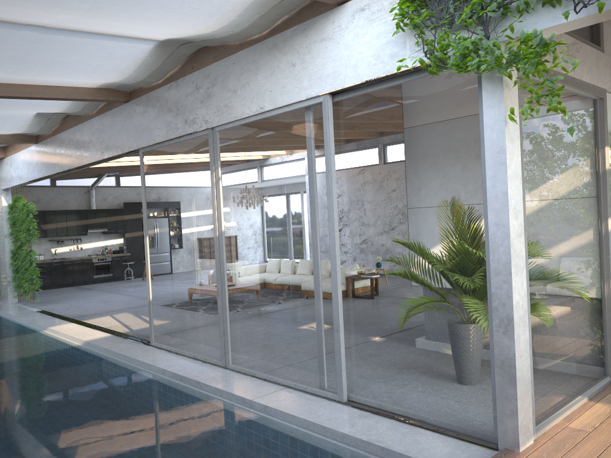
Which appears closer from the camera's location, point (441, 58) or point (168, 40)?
point (441, 58)

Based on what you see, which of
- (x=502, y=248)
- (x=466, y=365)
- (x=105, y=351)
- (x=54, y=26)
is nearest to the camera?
(x=502, y=248)

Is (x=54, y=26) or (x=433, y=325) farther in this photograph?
(x=54, y=26)

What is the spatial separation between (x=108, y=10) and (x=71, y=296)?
35.0 feet

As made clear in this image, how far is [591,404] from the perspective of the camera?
427 centimetres

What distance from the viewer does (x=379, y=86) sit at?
431cm

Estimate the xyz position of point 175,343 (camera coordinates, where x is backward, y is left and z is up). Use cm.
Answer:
(-686, 169, -149)

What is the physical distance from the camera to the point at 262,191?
538 cm

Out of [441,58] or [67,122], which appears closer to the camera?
[441,58]

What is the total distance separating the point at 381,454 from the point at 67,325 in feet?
23.9

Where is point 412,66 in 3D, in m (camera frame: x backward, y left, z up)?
(-3.96, -0.80, 1.22)

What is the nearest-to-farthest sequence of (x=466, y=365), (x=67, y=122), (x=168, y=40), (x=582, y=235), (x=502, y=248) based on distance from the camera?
(x=502, y=248)
(x=466, y=365)
(x=582, y=235)
(x=168, y=40)
(x=67, y=122)

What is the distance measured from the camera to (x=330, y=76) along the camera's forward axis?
15.0 feet

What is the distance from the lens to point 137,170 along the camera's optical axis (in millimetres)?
16958

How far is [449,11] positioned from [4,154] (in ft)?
38.9

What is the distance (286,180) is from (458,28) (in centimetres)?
210

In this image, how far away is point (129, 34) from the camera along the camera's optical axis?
17.7 feet

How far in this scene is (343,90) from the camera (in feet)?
15.0

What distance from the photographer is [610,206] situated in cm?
484

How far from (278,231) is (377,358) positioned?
157cm

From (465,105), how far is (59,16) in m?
3.36

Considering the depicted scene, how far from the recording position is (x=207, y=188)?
6110mm

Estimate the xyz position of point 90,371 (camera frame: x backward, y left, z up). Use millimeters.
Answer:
(-6419, 2609, -1726)
